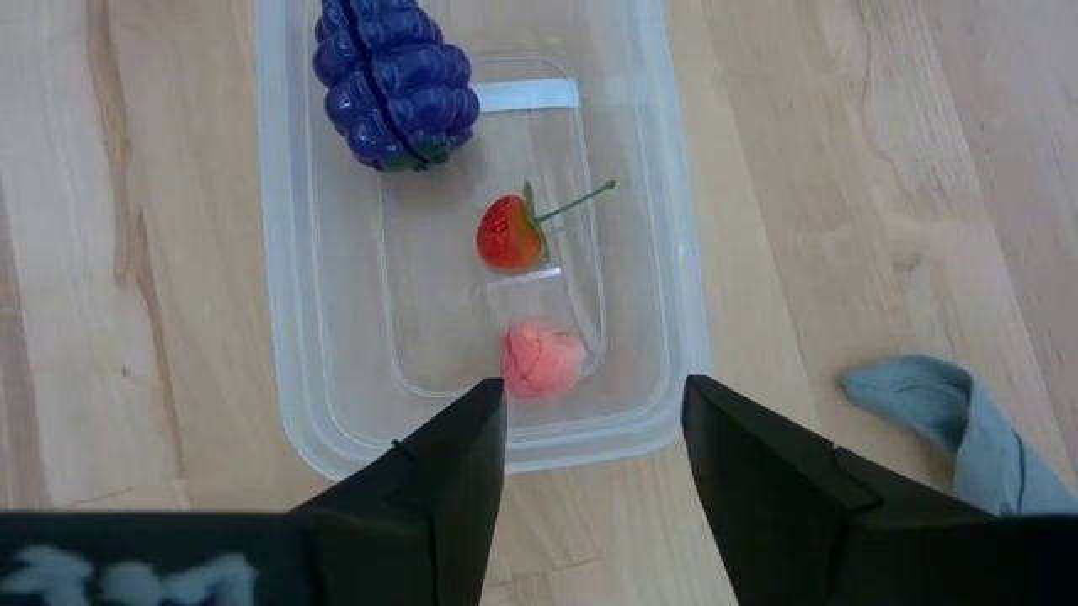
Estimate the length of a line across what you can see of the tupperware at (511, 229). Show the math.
True size ≈ 16.3 cm
Edge pixels: (266, 241), (693, 221)
Size in the image = sqrt((693 - 266)^2 + (241 - 221)^2) = 427 px
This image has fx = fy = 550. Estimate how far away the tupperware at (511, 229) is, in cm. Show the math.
Depth = focal length * true size / size in the image = 550 * 16.3 / 427 = 21.0 cm
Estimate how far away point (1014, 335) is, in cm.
21.3
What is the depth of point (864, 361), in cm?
20.9
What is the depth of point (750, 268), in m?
0.212
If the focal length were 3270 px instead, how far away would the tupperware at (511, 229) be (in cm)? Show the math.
Depth = focal length * true size / size in the image = 3270 * 16.3 / 427 = 124.8 cm
